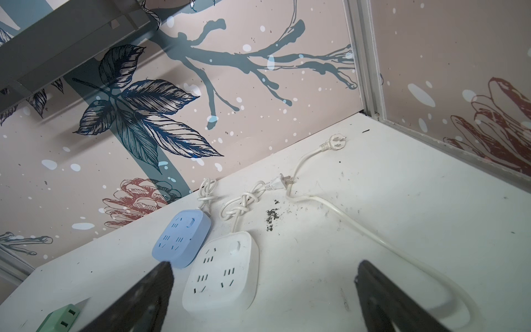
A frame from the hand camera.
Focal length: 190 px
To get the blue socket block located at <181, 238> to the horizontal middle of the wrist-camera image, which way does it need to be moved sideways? right
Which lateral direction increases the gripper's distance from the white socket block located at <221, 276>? right
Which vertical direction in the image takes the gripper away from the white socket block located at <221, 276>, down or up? up
